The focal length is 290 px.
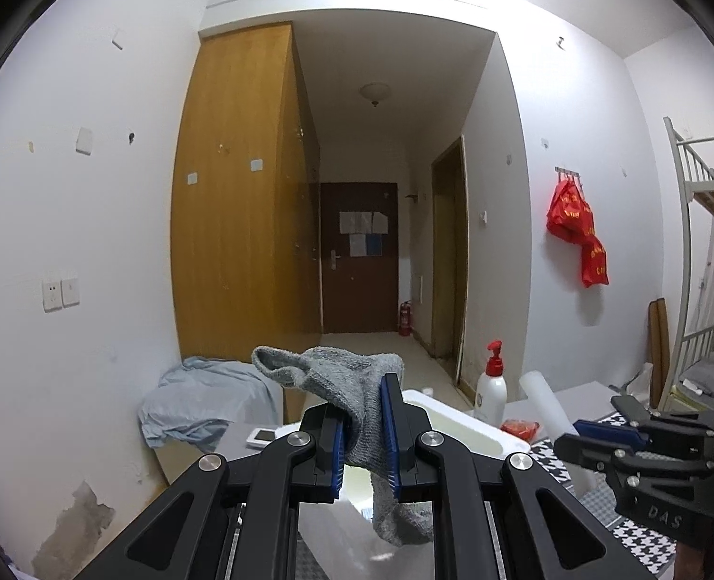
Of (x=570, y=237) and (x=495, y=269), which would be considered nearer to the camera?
(x=570, y=237)

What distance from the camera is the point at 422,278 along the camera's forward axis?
337.0 cm

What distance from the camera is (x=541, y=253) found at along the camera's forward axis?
1.29 meters

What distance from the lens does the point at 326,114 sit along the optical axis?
2.70 meters

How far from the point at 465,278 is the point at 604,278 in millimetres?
1125

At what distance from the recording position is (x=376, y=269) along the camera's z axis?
3948 mm

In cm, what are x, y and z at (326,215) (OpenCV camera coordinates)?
(-41.0, -100.9, 384.2)

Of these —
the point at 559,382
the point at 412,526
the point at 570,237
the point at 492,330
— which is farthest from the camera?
the point at 492,330

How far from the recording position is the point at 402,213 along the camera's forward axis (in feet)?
12.70

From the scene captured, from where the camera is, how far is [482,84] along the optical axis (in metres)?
1.52

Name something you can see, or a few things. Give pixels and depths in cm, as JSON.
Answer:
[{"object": "grey sock", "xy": [357, 394], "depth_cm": 9.9}]

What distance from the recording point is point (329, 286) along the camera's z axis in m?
3.94

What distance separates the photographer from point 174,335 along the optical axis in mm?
1328

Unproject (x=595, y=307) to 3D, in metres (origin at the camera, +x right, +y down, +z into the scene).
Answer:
(1.459, 0.084, 1.342)

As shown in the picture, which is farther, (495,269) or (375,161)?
(375,161)

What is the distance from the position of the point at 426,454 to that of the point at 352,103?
3.06m

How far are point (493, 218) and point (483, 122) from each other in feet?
2.30

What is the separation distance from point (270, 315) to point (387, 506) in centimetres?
135.8
